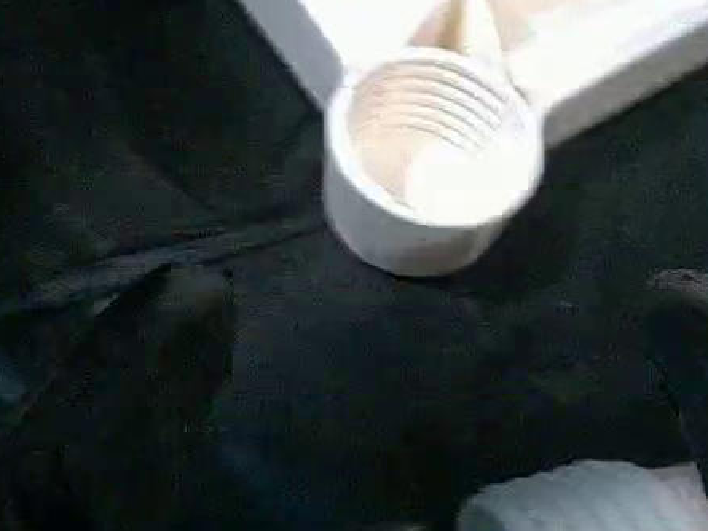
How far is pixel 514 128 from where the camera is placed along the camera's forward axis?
0.164 meters

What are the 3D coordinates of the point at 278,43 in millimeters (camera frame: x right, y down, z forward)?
(-24, -70, 197)

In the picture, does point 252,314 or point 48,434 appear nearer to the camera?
point 48,434

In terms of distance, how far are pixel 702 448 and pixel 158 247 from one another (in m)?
0.132

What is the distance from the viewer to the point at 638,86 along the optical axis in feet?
0.678

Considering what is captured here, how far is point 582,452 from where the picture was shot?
0.514 feet

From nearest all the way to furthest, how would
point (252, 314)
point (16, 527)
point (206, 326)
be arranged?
point (16, 527) → point (206, 326) → point (252, 314)

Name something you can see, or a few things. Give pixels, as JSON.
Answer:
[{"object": "round threaded corner socket", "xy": [432, 153]}]

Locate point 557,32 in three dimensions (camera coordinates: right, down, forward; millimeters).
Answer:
(69, -79, 206)

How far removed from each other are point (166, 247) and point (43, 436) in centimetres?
10.9

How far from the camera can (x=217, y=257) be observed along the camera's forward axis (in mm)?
168

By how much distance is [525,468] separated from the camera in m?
0.153

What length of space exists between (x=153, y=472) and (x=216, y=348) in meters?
0.021

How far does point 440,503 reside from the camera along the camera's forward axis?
147 millimetres

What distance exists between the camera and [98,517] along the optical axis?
64 millimetres

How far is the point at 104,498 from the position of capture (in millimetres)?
65

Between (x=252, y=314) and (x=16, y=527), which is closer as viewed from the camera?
(x=16, y=527)

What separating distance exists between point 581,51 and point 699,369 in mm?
151
